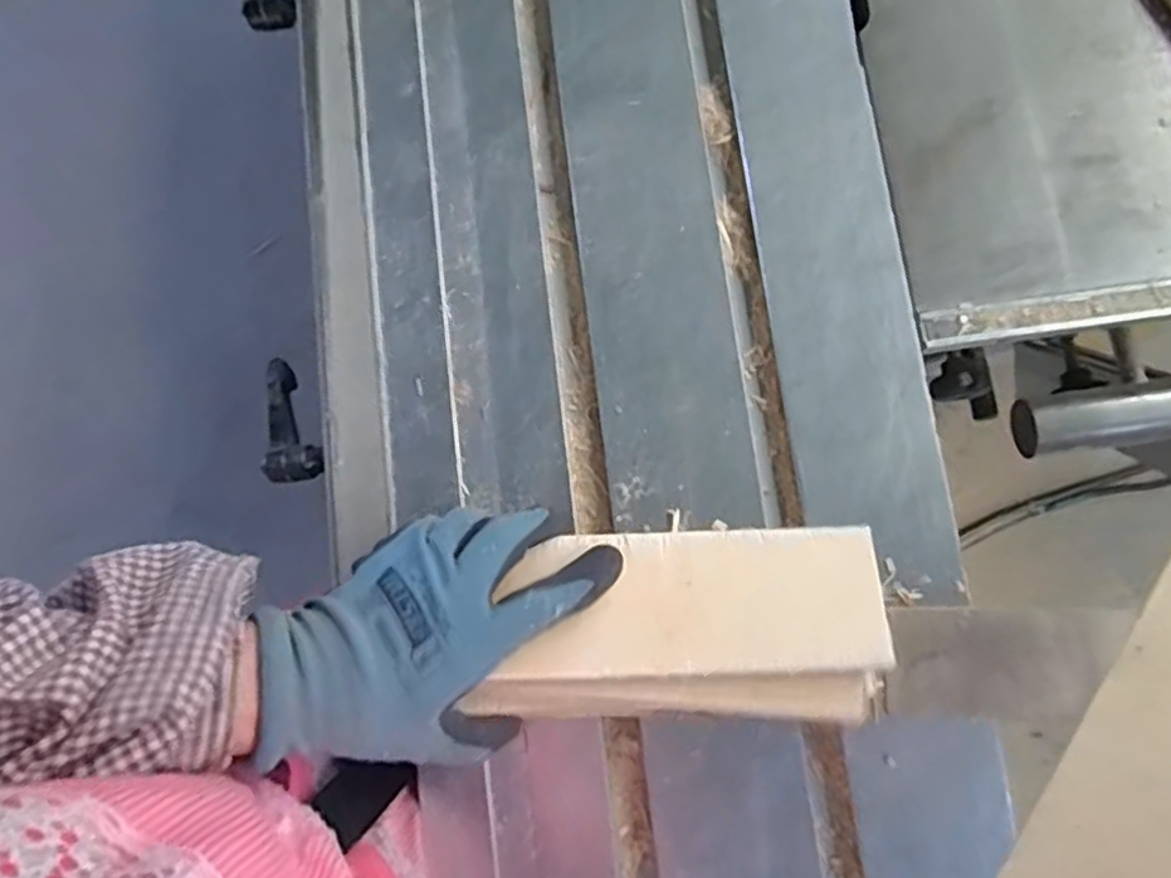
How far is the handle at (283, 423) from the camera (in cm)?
49.7
